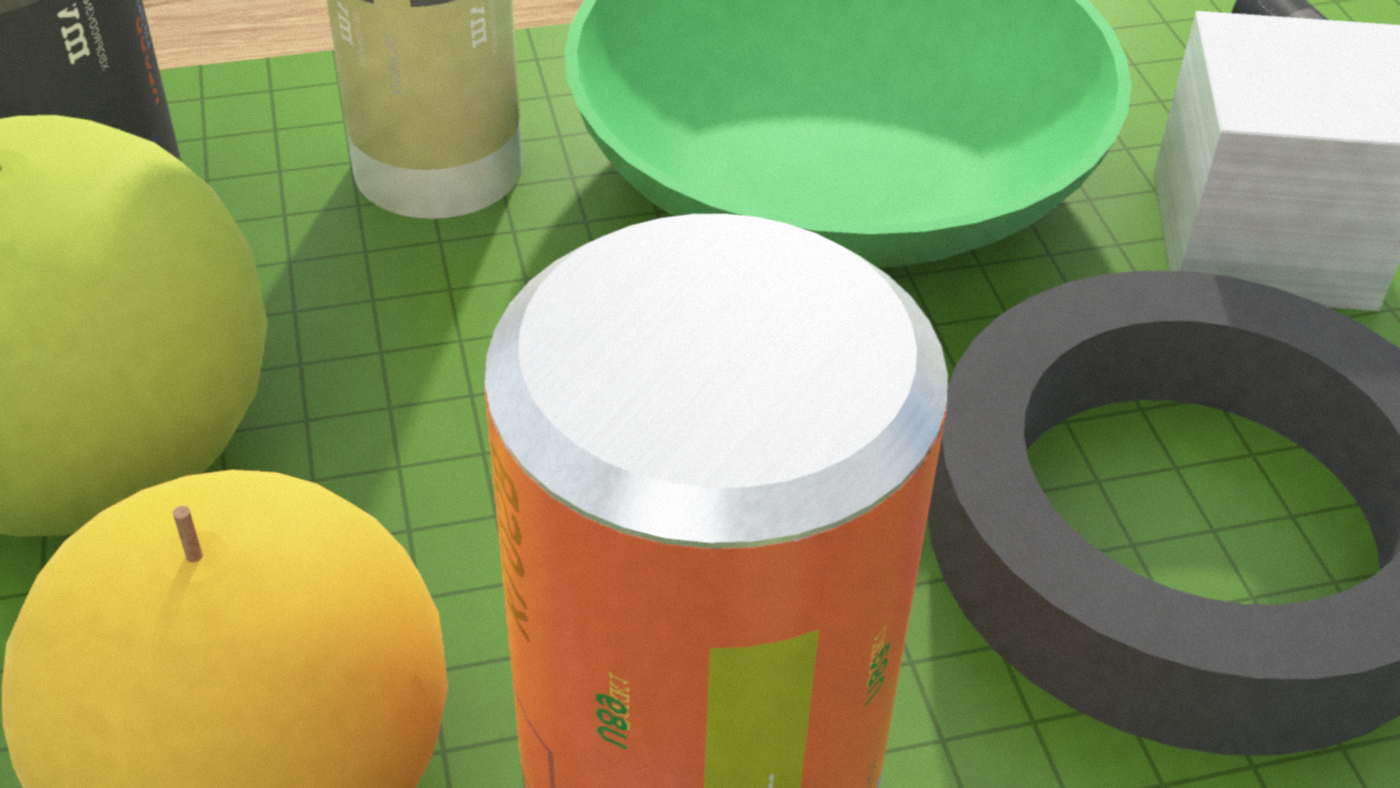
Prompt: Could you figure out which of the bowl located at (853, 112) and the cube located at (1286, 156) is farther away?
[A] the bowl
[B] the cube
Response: A

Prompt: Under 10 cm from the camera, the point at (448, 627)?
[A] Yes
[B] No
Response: B

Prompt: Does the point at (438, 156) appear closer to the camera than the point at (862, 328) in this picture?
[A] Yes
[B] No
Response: B

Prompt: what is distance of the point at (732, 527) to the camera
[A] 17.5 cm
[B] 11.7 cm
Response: A

